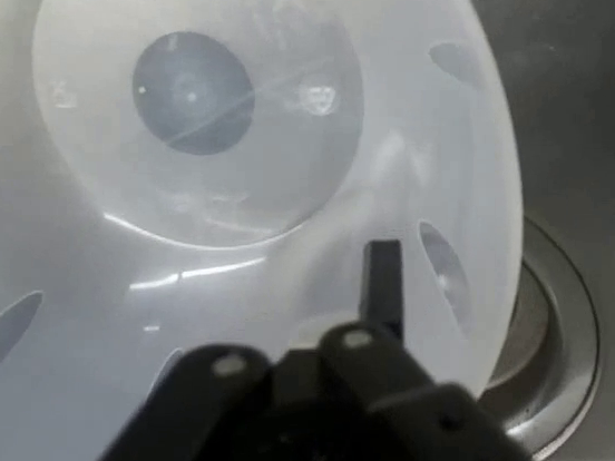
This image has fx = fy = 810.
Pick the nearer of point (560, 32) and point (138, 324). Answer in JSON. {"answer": "point (560, 32)"}
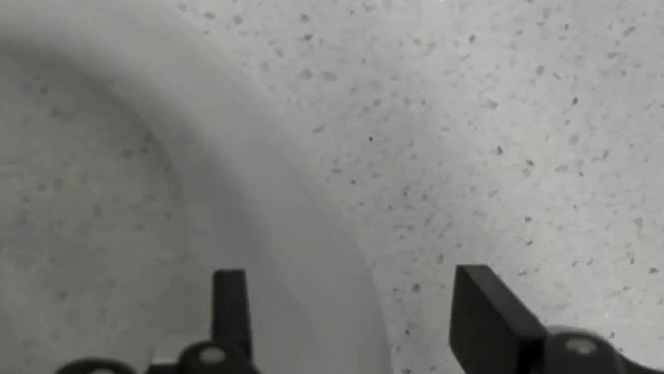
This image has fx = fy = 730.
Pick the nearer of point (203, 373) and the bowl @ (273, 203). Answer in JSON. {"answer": "point (203, 373)"}
